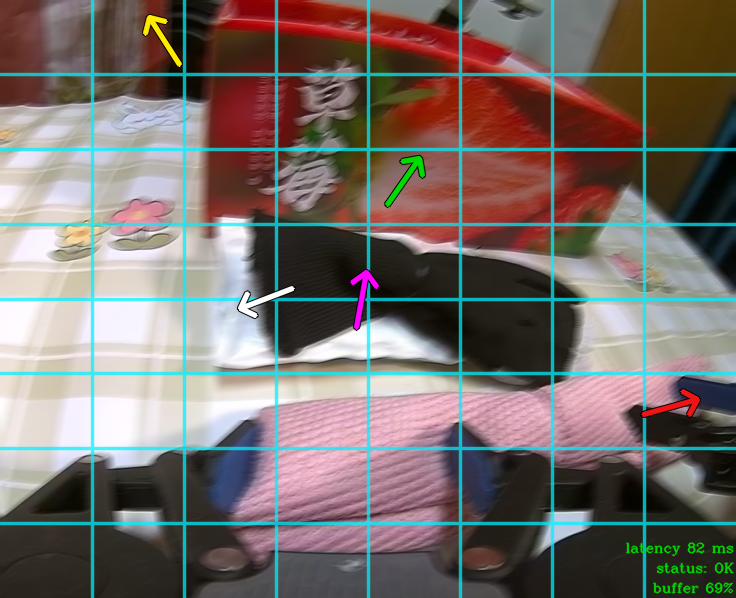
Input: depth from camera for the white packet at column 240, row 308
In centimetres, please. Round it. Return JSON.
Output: {"value_cm": 20}
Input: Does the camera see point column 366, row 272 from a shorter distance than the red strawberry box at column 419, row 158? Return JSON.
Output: {"value": true}
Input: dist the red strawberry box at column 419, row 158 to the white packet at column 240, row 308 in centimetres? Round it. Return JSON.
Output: {"value_cm": 13}
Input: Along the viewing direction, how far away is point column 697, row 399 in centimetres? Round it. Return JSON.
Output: {"value_cm": 20}
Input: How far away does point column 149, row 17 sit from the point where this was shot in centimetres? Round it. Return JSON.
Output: {"value_cm": 68}
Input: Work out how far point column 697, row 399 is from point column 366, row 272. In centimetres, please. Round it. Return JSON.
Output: {"value_cm": 21}
